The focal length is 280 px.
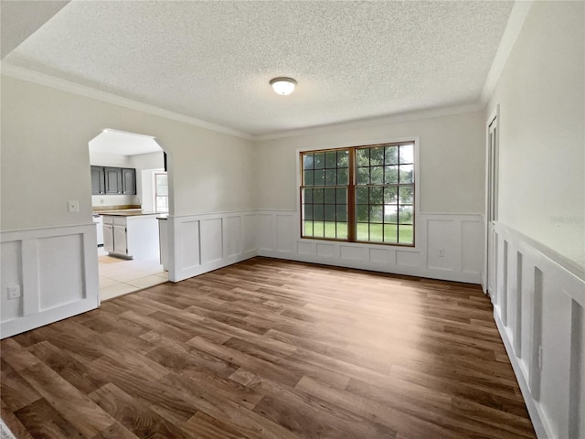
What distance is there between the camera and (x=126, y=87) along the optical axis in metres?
3.06

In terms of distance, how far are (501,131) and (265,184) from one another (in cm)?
399

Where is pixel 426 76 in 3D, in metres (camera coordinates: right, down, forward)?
(1.37, -1.46, 2.86)

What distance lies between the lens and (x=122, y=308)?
3195 mm

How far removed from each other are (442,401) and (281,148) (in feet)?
15.2

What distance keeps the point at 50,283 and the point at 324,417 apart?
116 inches

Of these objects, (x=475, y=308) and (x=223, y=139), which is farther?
(x=223, y=139)

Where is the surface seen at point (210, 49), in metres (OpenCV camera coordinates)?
(-0.66, -1.38, 2.28)

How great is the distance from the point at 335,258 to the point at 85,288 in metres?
3.59

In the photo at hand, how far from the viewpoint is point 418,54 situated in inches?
94.6

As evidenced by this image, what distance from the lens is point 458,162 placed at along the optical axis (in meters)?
3.94

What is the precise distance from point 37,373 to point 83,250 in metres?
1.42

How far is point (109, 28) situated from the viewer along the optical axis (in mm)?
1987

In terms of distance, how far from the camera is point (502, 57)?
234 cm

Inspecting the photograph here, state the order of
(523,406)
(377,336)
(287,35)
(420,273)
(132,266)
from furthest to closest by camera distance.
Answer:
(132,266) > (420,273) > (377,336) > (287,35) > (523,406)

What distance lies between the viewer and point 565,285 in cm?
113

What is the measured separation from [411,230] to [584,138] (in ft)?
11.4

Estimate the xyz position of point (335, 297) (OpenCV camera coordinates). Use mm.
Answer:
(522, 960, 3447)

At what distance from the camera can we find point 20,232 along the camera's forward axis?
2.63 metres

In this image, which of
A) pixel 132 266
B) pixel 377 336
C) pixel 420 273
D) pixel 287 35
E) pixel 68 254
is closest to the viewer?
pixel 287 35

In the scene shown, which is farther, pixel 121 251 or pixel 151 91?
pixel 121 251

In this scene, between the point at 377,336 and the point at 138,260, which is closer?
the point at 377,336

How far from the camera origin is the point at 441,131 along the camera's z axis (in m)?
4.03
